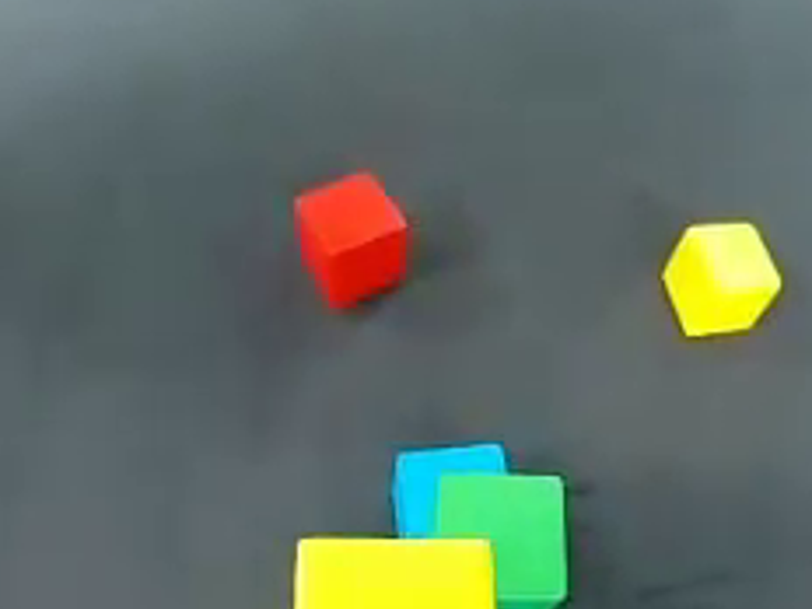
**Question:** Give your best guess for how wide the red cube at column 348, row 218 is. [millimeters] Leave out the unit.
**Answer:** 36

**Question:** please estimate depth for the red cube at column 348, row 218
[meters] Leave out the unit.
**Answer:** 0.249

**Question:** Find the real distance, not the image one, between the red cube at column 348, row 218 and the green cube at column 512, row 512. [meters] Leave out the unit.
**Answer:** 0.126

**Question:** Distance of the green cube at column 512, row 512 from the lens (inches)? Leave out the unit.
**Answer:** 6.6

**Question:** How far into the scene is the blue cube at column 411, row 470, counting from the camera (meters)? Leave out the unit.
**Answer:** 0.203

